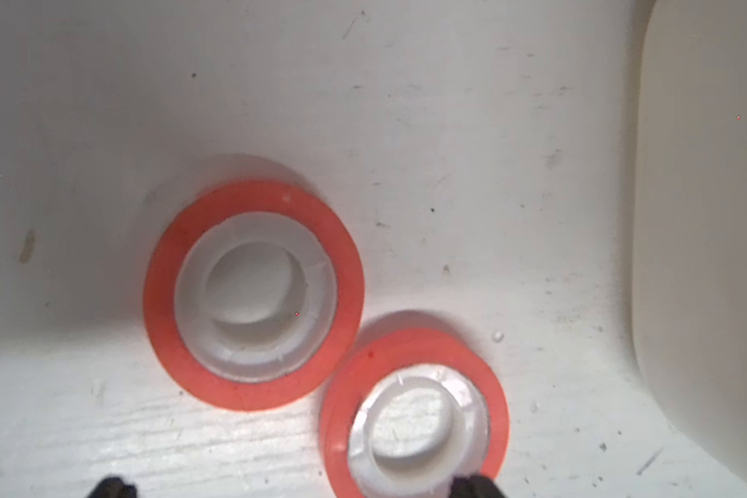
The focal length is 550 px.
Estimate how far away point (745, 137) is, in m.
0.113
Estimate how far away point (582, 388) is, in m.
0.162
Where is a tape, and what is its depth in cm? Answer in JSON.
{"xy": [253, 292], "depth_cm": 14.1}
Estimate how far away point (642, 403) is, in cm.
16.7
